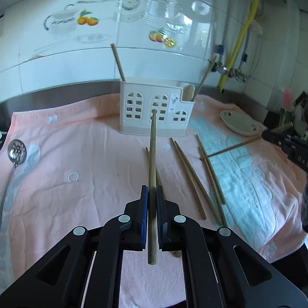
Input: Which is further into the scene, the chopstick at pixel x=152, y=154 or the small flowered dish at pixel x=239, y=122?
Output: The small flowered dish is deeper.
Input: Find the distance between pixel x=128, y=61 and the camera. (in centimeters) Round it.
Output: 39 centimeters, roughly.
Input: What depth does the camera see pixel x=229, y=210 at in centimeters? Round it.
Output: 25 centimeters from the camera.
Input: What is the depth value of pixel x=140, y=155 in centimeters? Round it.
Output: Around 33 centimeters.
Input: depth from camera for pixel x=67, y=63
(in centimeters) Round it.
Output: Roughly 32 centimeters from the viewpoint.
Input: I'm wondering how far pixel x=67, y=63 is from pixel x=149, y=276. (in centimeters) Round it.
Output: Close to 54 centimeters.
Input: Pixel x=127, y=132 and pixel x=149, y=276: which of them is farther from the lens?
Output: Pixel x=127, y=132, I'd say.
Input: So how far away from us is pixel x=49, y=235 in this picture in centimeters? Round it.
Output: The depth is 16 centimeters.
